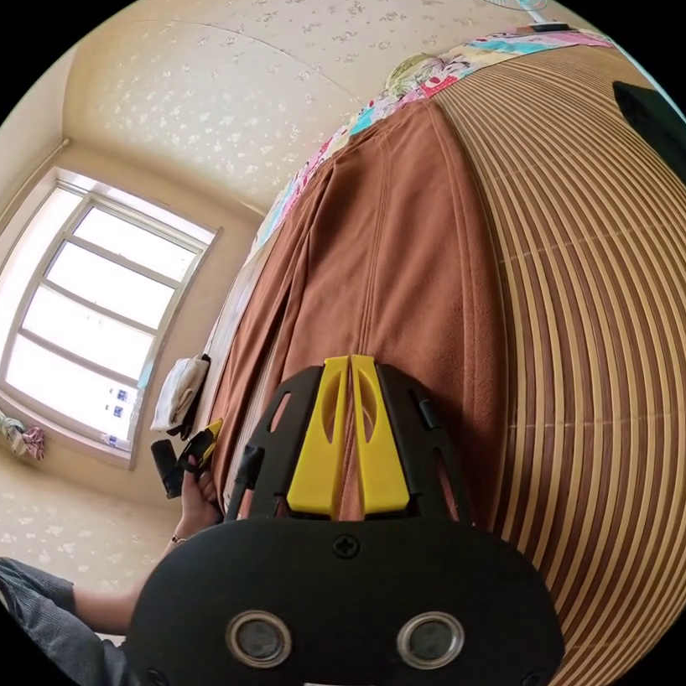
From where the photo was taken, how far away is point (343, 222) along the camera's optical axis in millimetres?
307

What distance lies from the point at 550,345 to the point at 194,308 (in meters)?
1.892

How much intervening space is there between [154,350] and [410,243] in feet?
6.009

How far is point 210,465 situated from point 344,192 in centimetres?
51.1

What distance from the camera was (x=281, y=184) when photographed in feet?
4.865

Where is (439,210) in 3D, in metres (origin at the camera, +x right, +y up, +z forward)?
(0.077, 0.108, 0.164)

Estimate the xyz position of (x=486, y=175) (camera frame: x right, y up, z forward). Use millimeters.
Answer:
(111, 134, 136)

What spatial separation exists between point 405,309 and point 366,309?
0.137 feet

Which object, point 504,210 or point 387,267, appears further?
point 387,267

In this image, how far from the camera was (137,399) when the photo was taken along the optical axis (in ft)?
3.988

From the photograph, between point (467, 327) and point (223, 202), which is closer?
point (467, 327)

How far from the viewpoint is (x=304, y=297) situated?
0.964ft

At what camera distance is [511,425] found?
3.13 inches

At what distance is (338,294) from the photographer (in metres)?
0.234

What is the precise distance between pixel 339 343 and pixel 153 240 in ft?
7.456

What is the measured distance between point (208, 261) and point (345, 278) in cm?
184.6

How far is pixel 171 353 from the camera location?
54.72 inches

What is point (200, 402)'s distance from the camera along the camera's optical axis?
2.427 feet

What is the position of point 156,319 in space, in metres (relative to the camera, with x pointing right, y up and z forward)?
(-1.452, 0.219, 1.483)

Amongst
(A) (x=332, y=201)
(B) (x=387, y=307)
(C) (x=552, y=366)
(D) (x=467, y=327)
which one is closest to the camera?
(C) (x=552, y=366)

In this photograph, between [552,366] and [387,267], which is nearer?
[552,366]

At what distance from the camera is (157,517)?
100.3 centimetres

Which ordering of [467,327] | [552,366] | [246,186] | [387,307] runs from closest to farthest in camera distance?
1. [552,366]
2. [467,327]
3. [387,307]
4. [246,186]
